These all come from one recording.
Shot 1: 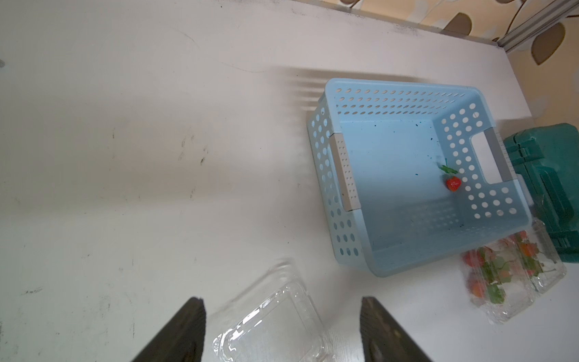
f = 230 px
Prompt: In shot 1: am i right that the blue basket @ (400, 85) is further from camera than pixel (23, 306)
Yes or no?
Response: Yes

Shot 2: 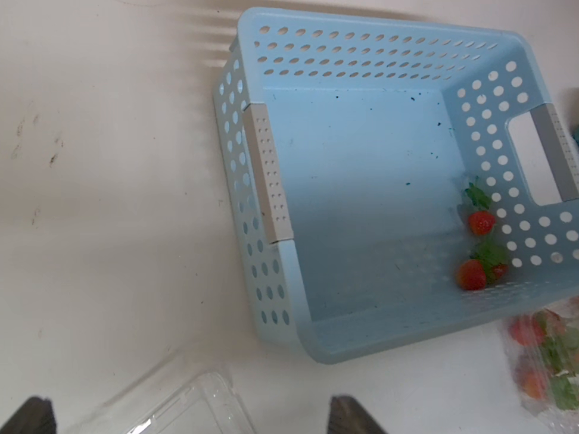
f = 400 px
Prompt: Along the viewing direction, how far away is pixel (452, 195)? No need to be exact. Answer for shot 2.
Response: Around 0.44 m.

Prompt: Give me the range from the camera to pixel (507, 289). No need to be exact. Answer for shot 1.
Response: Estimated at 0.34 m.

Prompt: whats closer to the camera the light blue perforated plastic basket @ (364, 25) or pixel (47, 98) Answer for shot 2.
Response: Pretty sure it's pixel (47, 98).

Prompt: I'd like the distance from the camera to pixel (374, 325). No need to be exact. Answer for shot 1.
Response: Pixel (374, 325) sits about 0.08 m away.

